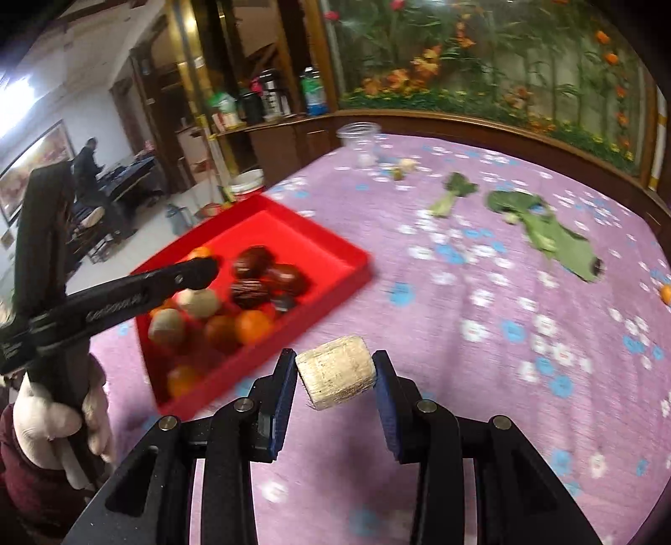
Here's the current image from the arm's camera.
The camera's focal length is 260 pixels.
Of pixel (485, 177) and pixel (172, 169), which is a longer way from the camera? pixel (172, 169)
How long would a straight line from pixel (193, 425) to pixel (369, 268) be? about 8.1 inches
Which sits in front relative to the camera, pixel (369, 268) or pixel (216, 438)? pixel (216, 438)
If you measured straight from pixel (216, 438) to pixel (172, 169) with a ruler, what would you get? about 153.4 inches
